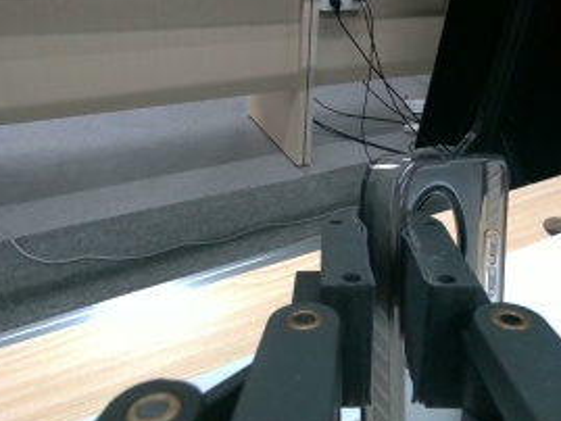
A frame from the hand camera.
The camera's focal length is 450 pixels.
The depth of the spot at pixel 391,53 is 67.1 inches.
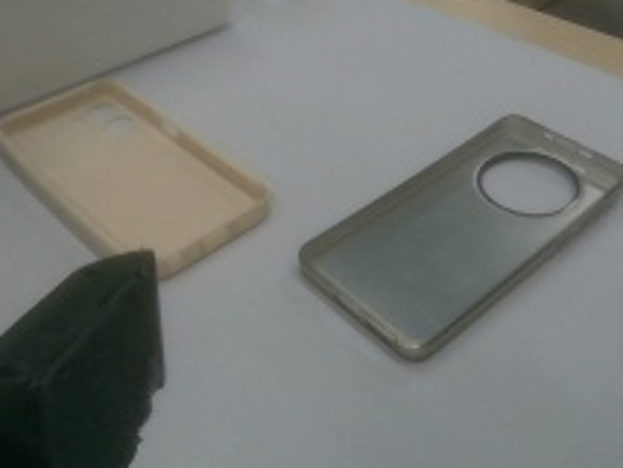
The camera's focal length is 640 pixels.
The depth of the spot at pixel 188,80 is 16.6 inches.
